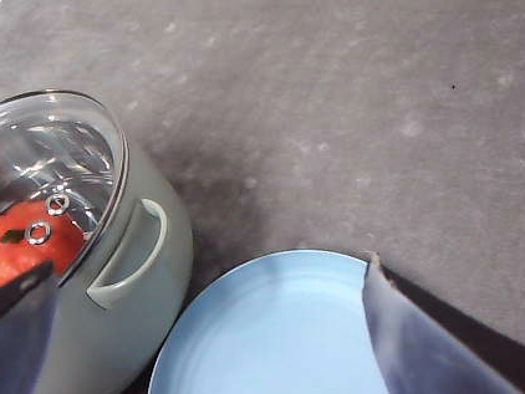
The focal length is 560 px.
1. Which side of the image centre has room free of the lid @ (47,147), left or right?
A. left
B. right
B. right
2. In a left-right flipped copy of this image, is the gripper to the left or right of the lid?
A. left
B. right
A. left
